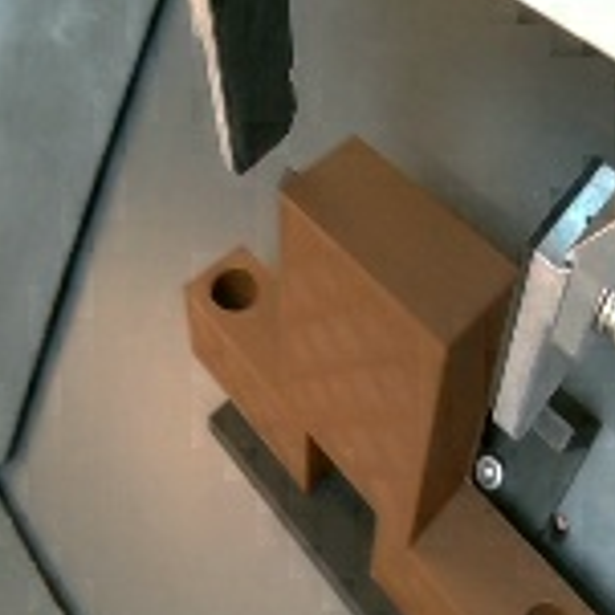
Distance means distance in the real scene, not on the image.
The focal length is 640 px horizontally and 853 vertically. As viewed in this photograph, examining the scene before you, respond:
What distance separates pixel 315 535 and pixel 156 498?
0.416 feet

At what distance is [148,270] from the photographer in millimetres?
340

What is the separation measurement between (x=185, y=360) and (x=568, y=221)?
242mm

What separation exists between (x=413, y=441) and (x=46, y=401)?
0.28m

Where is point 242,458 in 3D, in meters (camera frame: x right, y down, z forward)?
(-0.025, 0.045, 0.249)

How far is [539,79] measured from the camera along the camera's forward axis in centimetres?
23.2

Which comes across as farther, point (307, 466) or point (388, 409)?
point (307, 466)

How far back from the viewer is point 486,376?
0.572 ft

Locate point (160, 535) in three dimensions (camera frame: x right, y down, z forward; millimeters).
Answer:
(-75, 88, 323)

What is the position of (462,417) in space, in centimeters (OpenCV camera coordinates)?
(4.3, 2.3, 17.4)

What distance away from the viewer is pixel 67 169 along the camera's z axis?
13.96 inches

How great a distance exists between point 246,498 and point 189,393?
5.2 cm

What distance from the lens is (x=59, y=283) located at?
382mm

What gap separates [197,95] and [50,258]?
0.11m

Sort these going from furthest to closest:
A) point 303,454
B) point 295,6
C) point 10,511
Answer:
1. point 10,511
2. point 295,6
3. point 303,454

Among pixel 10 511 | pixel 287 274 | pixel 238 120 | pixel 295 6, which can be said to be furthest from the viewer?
pixel 10 511

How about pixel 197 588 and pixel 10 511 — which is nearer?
pixel 197 588

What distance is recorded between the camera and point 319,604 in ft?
0.88

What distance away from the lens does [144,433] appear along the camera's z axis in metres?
0.33

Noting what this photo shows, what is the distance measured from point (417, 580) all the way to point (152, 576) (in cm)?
17.7

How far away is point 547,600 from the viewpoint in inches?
7.24

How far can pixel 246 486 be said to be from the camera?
11.59 inches

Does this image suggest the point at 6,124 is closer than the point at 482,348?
No
